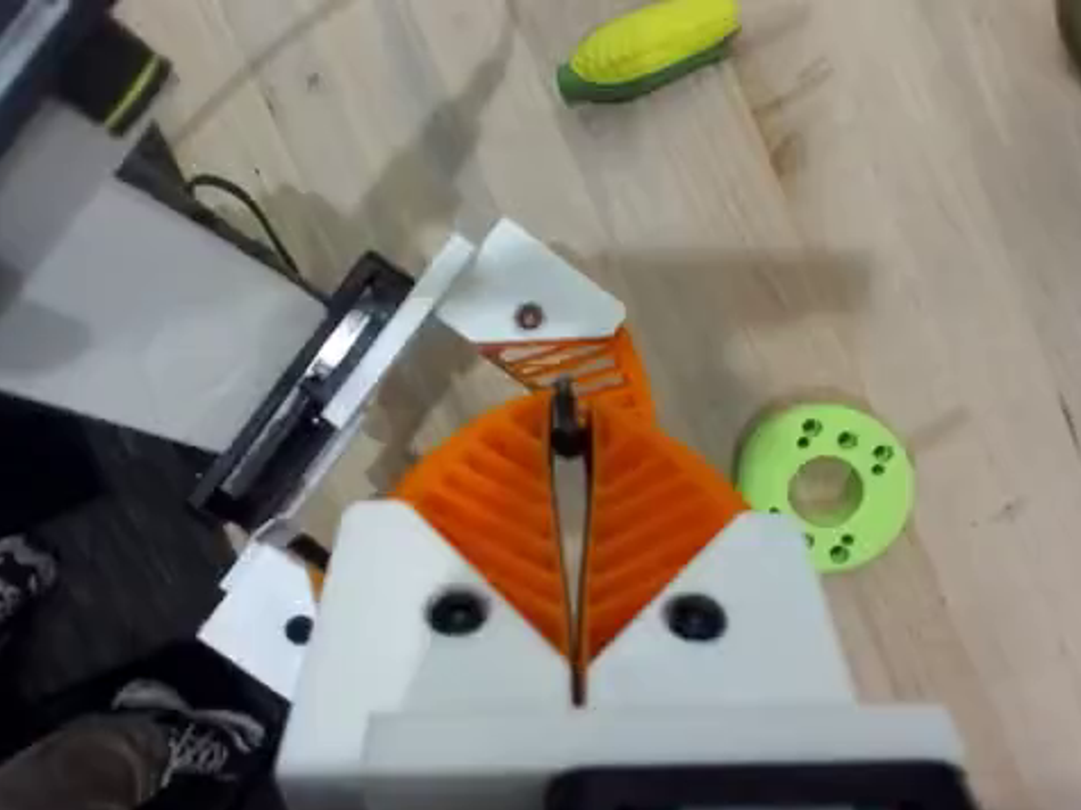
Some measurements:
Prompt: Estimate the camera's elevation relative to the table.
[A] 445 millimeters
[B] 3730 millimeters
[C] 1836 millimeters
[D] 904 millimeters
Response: A

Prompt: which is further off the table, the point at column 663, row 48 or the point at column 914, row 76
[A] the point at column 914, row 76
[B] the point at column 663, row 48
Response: B

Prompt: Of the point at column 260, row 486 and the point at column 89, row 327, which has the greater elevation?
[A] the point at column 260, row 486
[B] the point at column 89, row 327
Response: B

